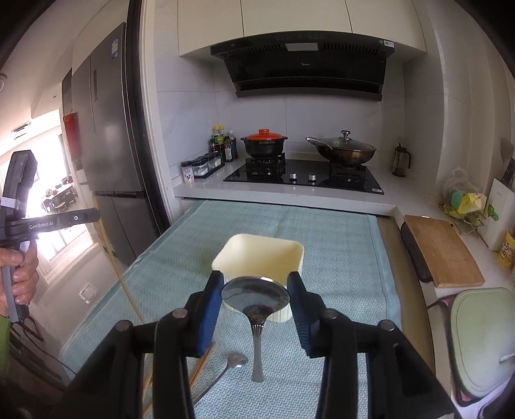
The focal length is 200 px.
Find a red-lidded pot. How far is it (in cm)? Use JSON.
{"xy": [264, 143], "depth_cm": 93.5}
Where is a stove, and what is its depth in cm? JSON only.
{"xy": [306, 177], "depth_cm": 89.3}
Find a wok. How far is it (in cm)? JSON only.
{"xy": [343, 150], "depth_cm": 76.5}
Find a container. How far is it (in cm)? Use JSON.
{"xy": [261, 255], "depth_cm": 44.7}
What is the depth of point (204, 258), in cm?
57.4
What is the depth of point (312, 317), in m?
0.077
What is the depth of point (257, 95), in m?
1.099
